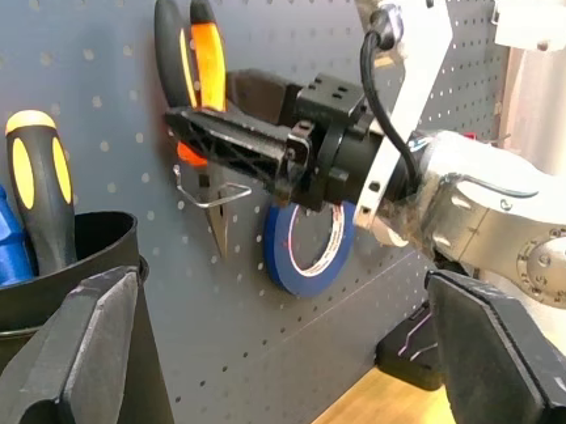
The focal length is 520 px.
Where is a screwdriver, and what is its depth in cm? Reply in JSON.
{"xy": [37, 162], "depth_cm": 22.7}
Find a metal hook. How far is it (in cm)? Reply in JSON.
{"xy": [229, 185], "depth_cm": 35.7}
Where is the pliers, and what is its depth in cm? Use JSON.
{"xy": [180, 71], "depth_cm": 28.2}
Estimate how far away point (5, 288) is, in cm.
17.2
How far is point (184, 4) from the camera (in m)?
0.307
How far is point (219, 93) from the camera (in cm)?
31.8
